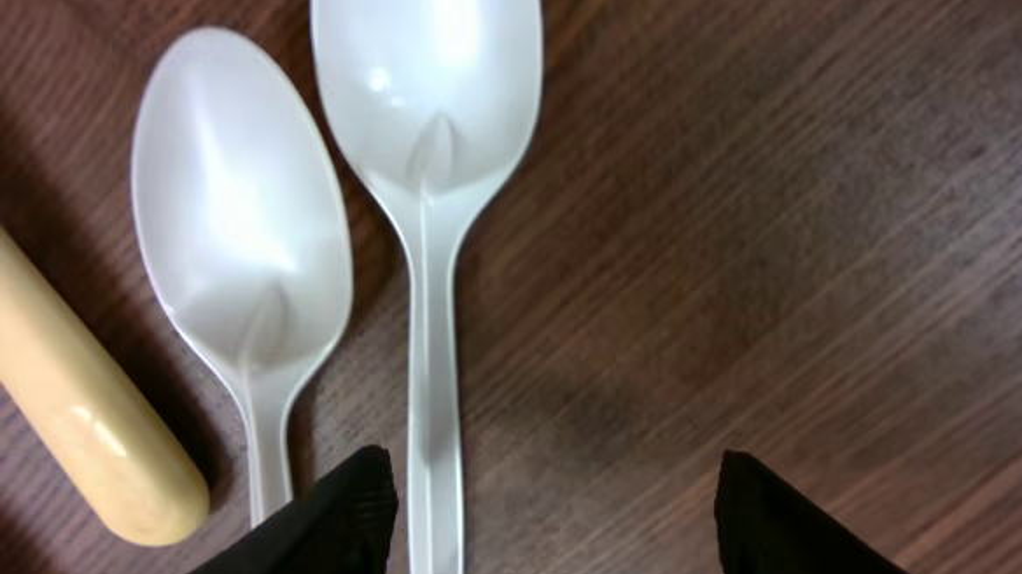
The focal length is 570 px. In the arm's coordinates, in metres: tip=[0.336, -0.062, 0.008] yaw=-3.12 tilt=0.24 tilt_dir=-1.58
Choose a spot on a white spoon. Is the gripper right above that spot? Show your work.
White spoon: pixel (238, 214)
Where the gripper would land: (554, 424)
Offset right in the image: about -0.054 m
Offset up in the image: about 0.043 m
Image right, in the arm's axes = (cos(yaw), sin(yaw)) = (cos(-3.12), sin(-3.12)) = (-1.000, -0.022)
Image up, in the arm's axes = (-sin(yaw), cos(yaw)) = (0.022, -1.000)
Move = offset right * image right + offset up * image up = -0.054 * (-1.000, -0.022) + 0.043 * (0.022, -1.000) = (0.055, -0.042) m
Goal = tip + move = (0.336, -0.062) + (0.055, -0.042) = (0.391, -0.104) m
Length of the move = sqrt(0.055^2 + (-0.042)^2) = 0.069 m
Lined up (within 0.02 m)? 0.069 >= 0.02, so no
